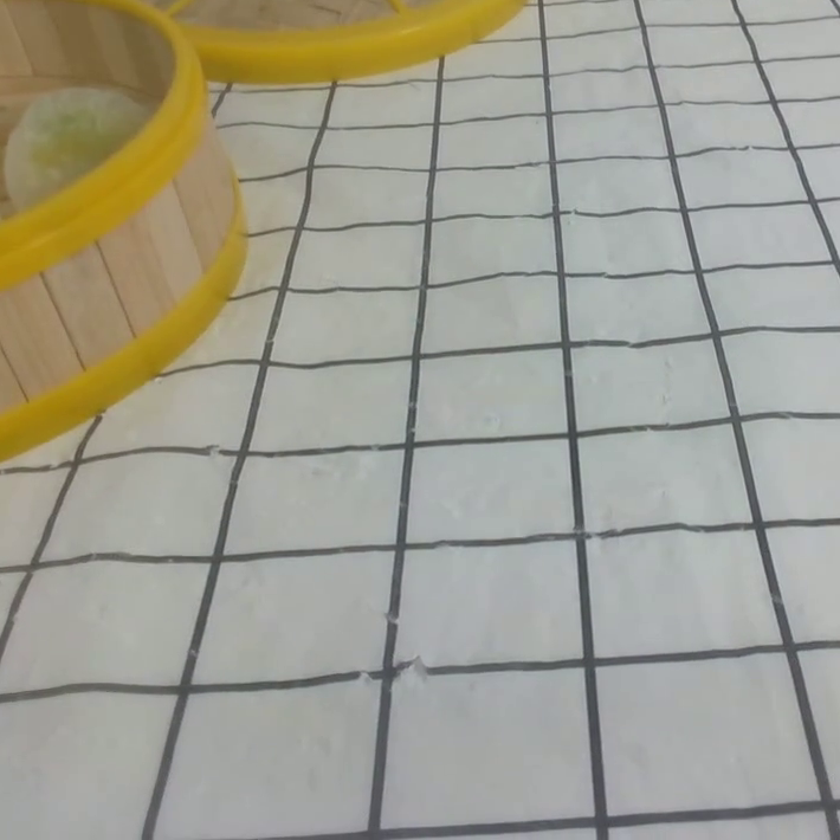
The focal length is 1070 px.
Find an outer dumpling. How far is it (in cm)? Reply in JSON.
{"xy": [76, 126], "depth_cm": 37.0}
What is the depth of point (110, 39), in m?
0.411
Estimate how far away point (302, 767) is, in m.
0.240
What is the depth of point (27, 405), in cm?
31.2
